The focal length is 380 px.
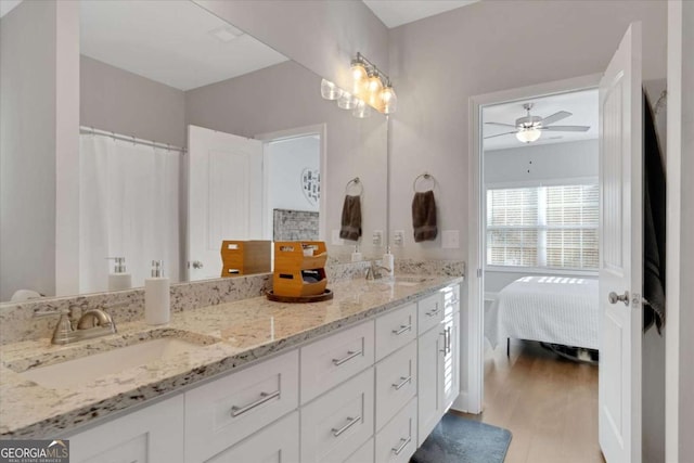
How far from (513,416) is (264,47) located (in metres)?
2.61

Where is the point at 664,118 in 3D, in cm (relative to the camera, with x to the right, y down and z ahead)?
(158, -56, 190)

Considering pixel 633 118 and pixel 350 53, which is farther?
pixel 350 53

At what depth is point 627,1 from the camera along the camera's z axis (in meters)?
2.09

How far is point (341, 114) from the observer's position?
7.93 ft

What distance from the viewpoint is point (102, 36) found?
3.91 ft

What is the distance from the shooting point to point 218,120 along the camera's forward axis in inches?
63.0

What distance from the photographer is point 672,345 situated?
134 centimetres

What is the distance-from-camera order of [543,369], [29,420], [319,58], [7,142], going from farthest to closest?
[543,369] → [319,58] → [7,142] → [29,420]

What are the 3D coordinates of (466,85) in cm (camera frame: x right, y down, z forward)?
(80, -98, 254)

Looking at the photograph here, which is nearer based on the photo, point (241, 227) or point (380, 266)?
point (241, 227)

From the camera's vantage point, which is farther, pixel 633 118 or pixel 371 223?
pixel 371 223

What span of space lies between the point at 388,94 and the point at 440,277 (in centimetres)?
132

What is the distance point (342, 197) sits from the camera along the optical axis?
8.02 ft

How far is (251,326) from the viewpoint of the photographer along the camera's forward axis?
3.72ft

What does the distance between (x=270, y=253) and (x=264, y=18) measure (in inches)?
44.1

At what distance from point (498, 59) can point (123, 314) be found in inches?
98.6

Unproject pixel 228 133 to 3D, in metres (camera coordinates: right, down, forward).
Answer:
(-0.52, -0.43, 1.67)

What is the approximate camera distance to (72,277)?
1.10 meters

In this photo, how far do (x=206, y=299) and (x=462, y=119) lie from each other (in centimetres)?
199

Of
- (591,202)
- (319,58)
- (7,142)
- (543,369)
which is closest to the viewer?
(7,142)

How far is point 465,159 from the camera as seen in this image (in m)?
2.54

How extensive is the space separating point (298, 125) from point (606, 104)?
1613 millimetres
